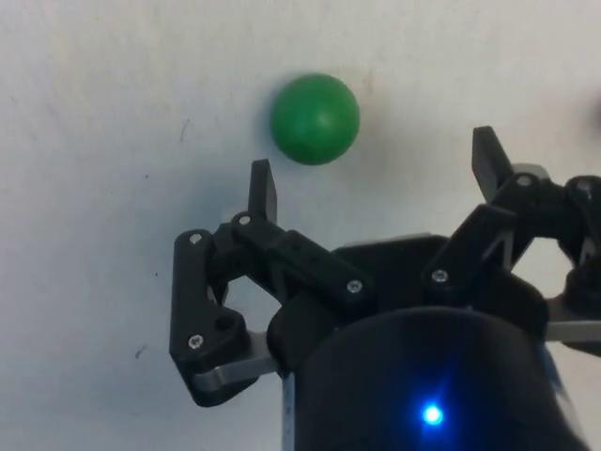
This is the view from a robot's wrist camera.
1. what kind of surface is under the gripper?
it's a plain whitish surface with a few small dark marks on it.
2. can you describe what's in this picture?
a black two-fingered robot gripper with a glowing blue light is open over a pale surface, with a green ball near its left finger.
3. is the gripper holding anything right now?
no, it looks empty
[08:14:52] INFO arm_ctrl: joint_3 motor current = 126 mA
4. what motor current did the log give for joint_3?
126 mA
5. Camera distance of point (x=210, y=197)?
32.4 cm
